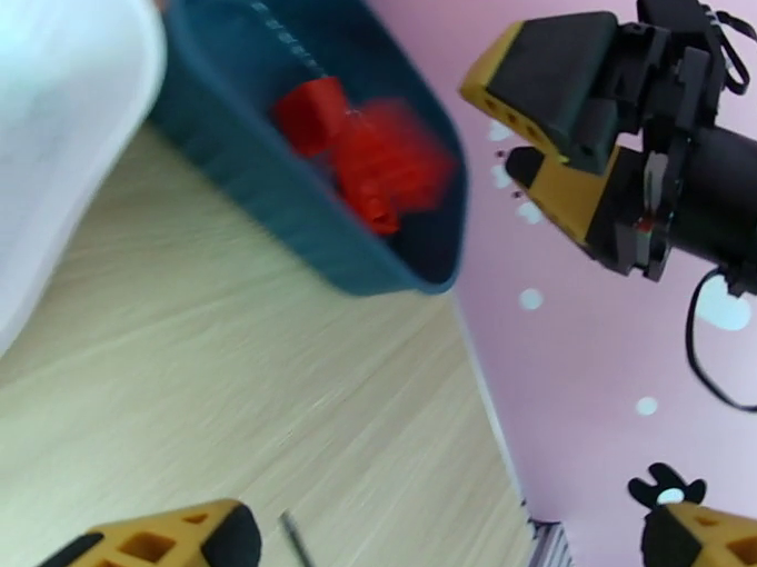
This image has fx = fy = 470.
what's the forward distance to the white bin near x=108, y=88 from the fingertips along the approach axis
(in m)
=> 0.092 m.
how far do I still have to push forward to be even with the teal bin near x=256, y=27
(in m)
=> 0.250 m.
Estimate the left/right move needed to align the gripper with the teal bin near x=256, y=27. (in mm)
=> Left: 129 mm.
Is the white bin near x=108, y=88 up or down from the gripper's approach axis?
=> Up.
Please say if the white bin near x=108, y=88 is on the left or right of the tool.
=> Left.
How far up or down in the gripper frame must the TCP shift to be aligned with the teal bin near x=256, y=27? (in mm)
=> Up: 135 mm.
